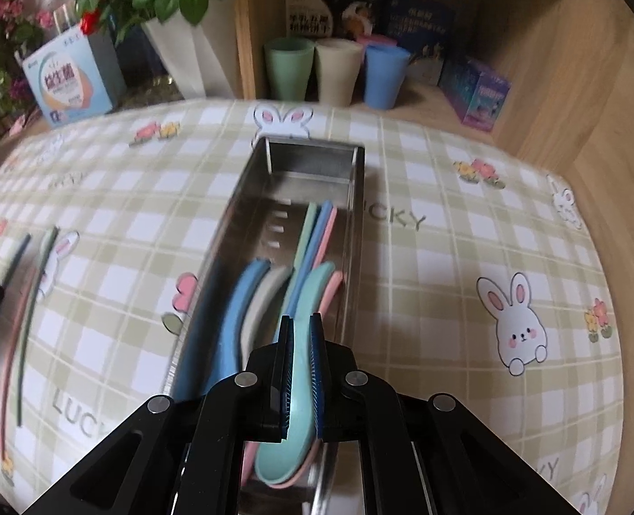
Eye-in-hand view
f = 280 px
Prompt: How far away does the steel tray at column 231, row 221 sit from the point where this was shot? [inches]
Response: about 7.4 inches

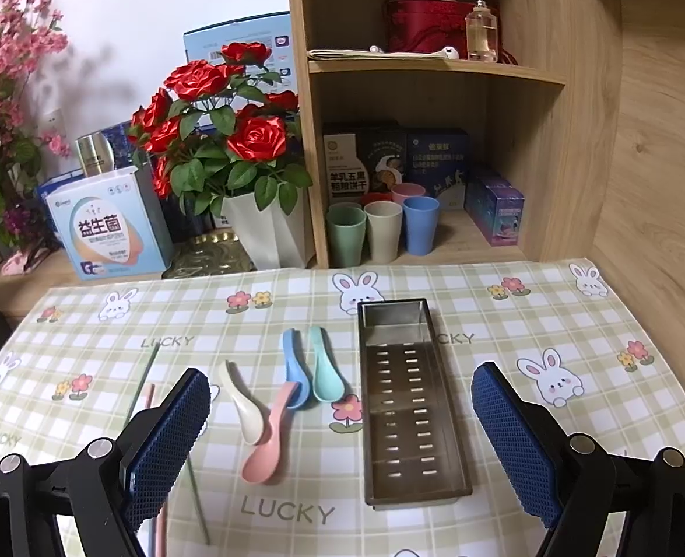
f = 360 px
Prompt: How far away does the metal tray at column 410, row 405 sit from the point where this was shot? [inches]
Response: about 15.7 inches

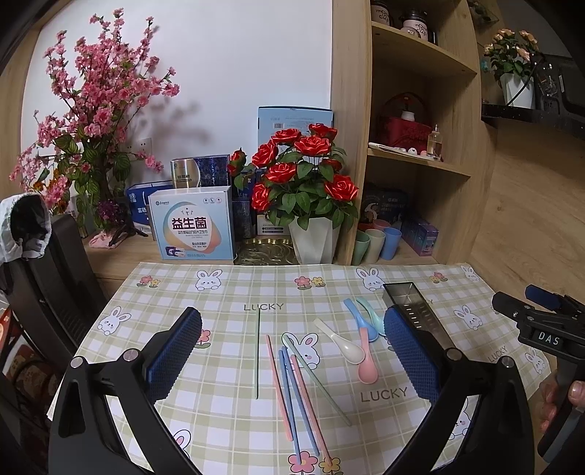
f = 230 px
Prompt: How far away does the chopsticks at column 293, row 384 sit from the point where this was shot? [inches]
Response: about 13.0 inches

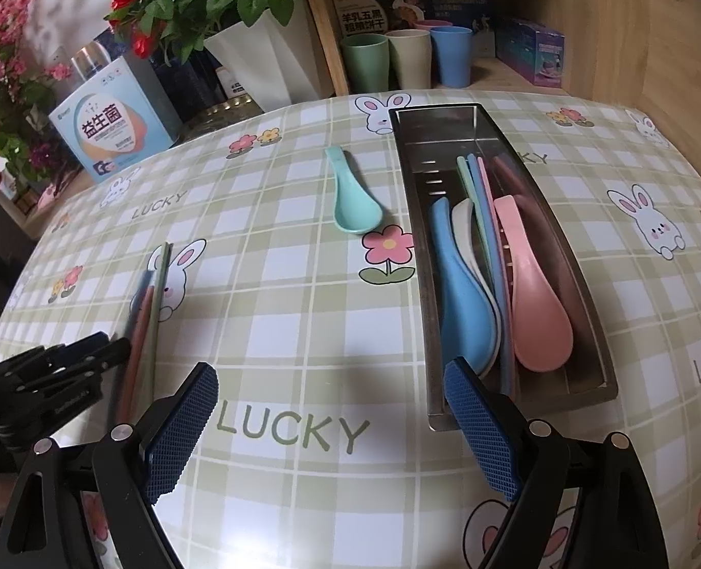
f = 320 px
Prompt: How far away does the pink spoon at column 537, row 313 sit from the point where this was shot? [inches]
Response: about 6.2 inches

